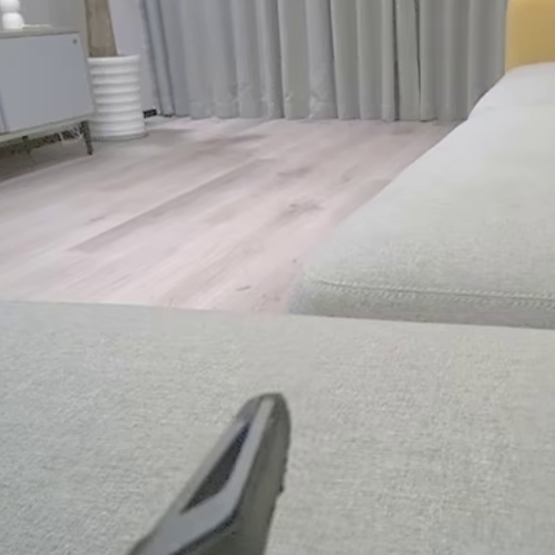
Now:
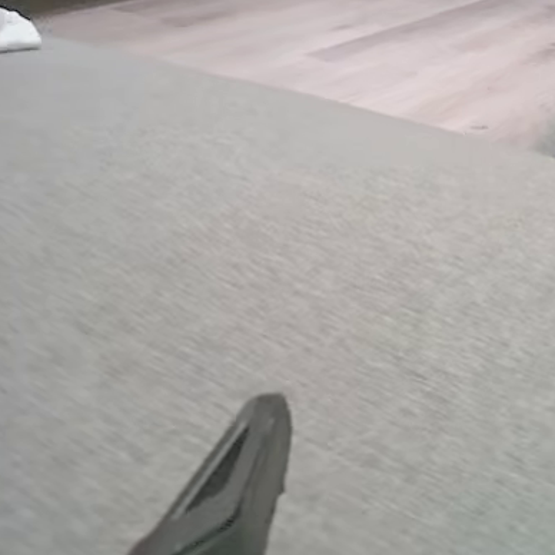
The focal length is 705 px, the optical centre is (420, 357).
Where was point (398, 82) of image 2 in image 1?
[160, 261]
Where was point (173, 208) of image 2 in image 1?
[66, 397]
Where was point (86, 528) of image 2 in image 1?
[100, 542]
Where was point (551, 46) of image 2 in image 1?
[290, 207]
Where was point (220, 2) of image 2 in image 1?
out of view
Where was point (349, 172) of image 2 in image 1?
[168, 353]
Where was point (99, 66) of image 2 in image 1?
out of view
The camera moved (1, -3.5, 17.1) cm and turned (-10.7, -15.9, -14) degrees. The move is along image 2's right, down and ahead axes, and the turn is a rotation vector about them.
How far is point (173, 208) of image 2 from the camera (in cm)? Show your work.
Same point in image 1: (66, 397)
Lens distortion: small
With the camera's turn undone = (66, 397) rotated by (10.7, 15.9, 14) degrees = (297, 210)
Disparity in x = 297 - 173 = 124 px
Pixels from centre = 297 - 420 = -123 px
Depth = (focal length * move right - pixels from centre * move ahead) / disparity = (705 * 1 - (-123) * 17.1) / 124 = (705 - (-2103.3)) / 124 = 2808.3 / 124 = 22.6 cm
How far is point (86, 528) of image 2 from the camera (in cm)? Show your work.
Same point in image 1: (100, 542)
Lens distortion: small
With the camera's turn undone = (100, 542) rotated by (10.7, 15.9, 14) degrees = (302, 346)
Disparity in x = 302 - 86 = 216 px
Pixels from centre = 302 - 420 = -118 px
Depth = (focal length * move right - pixels from centre * move ahead) / disparity = (705 * 1 - (-118) * 17.1) / 216 = (705 - (-2017.8)) / 216 = 2722.8 / 216 = 12.6 cm
